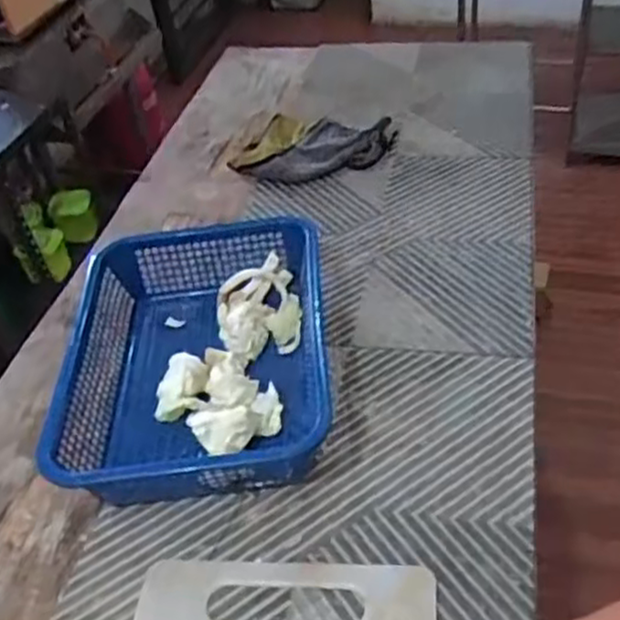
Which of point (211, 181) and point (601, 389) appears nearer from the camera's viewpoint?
point (211, 181)

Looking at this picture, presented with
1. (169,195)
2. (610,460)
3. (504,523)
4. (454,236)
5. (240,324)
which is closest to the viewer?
(504,523)

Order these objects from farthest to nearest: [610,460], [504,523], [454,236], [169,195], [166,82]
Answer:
1. [166,82]
2. [610,460]
3. [169,195]
4. [454,236]
5. [504,523]

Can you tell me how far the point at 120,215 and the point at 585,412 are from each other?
1.299 metres

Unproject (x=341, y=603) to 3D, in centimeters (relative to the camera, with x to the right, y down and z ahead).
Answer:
(2.6, 24.2, 60.5)

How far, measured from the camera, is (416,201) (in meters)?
0.998

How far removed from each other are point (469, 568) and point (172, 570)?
254 mm

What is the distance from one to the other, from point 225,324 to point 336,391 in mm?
145

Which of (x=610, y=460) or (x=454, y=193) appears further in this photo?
(x=610, y=460)

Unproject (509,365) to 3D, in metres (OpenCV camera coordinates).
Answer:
(0.214, 0.059, 0.769)

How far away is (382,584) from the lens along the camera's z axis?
607 mm

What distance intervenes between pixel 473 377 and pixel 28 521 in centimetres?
46.0

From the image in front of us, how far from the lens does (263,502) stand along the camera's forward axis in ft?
2.239

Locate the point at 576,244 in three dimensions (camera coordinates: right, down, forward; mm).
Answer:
(858, -210, 2298)

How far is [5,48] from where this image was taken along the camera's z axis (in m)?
1.634

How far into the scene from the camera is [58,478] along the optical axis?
0.627m

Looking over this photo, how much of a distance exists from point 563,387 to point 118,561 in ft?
4.729

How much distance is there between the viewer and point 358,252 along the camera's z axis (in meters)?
0.926

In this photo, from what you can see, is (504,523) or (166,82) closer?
(504,523)

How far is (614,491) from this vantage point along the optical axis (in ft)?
5.425

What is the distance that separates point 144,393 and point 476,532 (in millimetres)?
377

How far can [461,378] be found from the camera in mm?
765

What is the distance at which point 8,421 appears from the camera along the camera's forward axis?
31.25 inches
